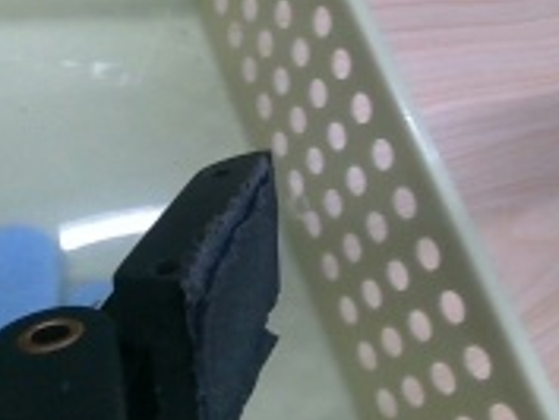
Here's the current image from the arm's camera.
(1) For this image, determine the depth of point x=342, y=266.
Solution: 8.4 inches.
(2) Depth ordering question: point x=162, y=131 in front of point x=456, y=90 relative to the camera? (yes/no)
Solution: Yes.
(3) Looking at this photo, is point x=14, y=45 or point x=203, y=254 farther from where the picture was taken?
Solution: Point x=14, y=45.
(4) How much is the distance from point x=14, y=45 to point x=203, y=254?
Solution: 7.6 inches.
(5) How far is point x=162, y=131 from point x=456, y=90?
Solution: 5.4 inches.
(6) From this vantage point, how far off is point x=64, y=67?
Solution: 9.6 inches.
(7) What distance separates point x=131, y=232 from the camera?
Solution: 9.0 inches.
